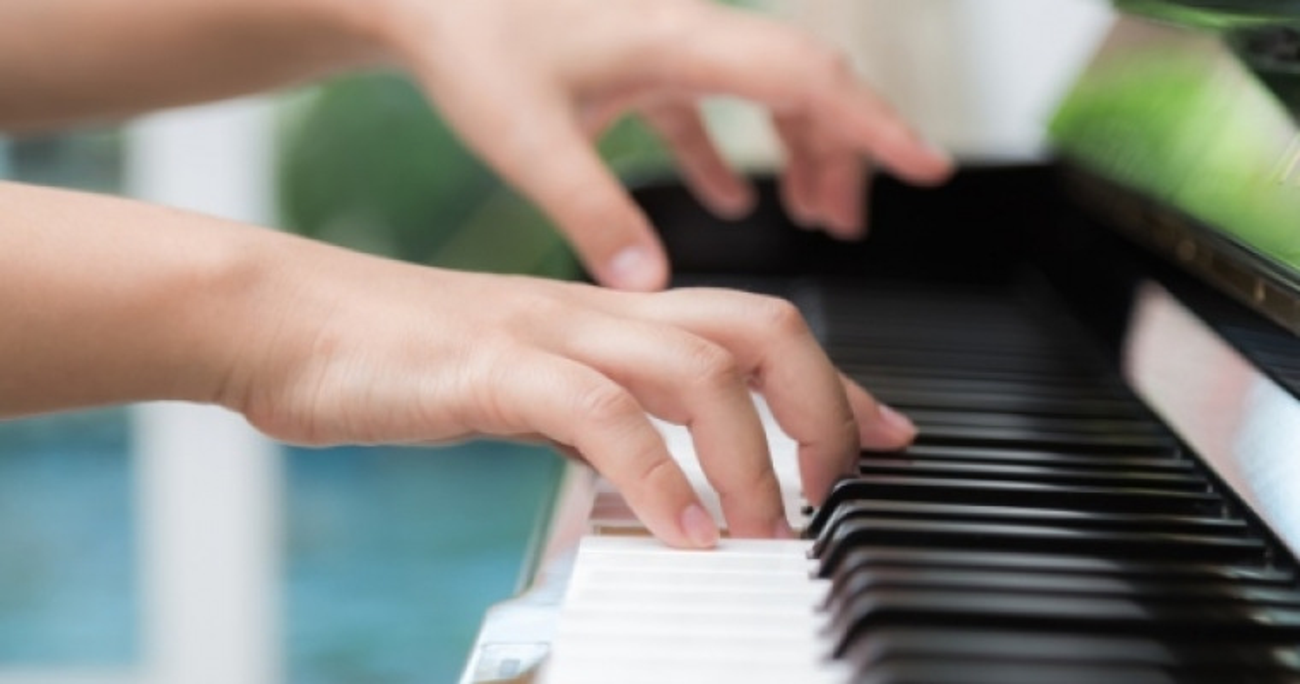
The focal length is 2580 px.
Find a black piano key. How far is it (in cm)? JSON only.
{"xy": [1063, 565], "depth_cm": 52.6}
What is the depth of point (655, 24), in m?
0.787
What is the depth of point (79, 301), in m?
0.576
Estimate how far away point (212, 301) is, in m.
0.574
